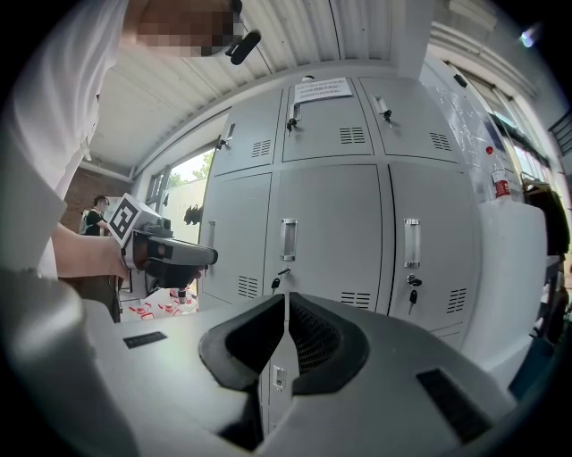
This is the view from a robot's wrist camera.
Question: How big is the depth gap between point <200, 183> and point <285, 125>?
Answer: 128.7 cm

Question: How big is the depth gap between point <224, 294> and point <330, 168>?
Answer: 6.4 cm

Question: How big is the depth gap between point <265, 105> and point <357, 117>?
Answer: 13.3 cm

